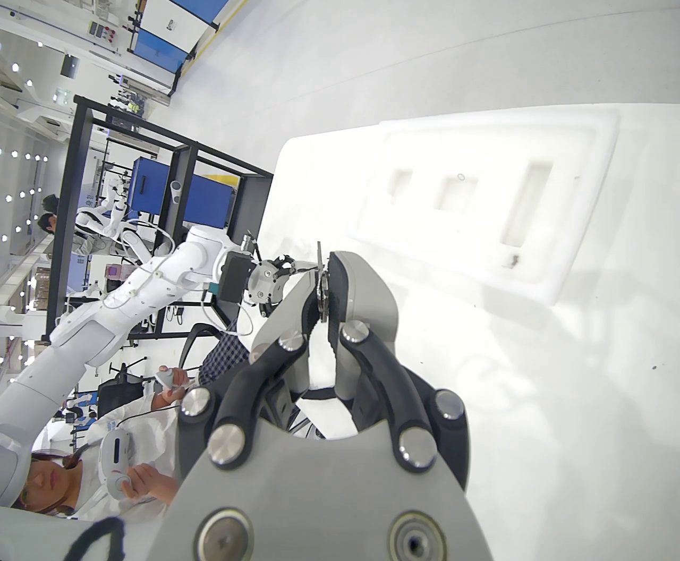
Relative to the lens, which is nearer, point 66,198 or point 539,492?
point 539,492

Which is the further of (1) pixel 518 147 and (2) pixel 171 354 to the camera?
(2) pixel 171 354

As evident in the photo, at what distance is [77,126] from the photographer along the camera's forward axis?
2.431 feet

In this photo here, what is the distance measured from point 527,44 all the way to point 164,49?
220.05 inches

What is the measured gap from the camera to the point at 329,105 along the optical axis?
4.997 ft

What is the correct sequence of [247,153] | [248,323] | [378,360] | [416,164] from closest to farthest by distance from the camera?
1. [378,360]
2. [416,164]
3. [248,323]
4. [247,153]

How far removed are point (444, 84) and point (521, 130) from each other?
99.4 cm

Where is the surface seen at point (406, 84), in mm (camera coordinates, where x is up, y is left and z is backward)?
(876, -351, -1157)

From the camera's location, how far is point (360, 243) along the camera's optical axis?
0.477 meters

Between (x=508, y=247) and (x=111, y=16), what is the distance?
21.415 feet

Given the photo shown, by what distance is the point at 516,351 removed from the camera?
29.3 cm

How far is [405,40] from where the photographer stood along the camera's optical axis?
118.3cm

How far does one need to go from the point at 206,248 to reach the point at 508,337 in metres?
0.484

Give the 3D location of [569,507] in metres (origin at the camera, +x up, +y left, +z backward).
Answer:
(-0.256, -0.256, -0.233)

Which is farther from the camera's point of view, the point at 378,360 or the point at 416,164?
the point at 416,164

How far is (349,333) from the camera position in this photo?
8.4 centimetres

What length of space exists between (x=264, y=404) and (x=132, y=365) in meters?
6.024

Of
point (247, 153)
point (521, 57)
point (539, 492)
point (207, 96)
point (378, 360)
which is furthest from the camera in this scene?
point (207, 96)

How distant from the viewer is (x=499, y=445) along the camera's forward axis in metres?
0.290

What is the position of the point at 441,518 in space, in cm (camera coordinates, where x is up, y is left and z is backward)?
(-5.0, -2.2, -4.7)

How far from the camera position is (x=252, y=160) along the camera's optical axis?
84.68 inches

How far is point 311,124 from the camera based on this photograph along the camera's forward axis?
1.626m

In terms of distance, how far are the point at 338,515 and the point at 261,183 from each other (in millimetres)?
1259
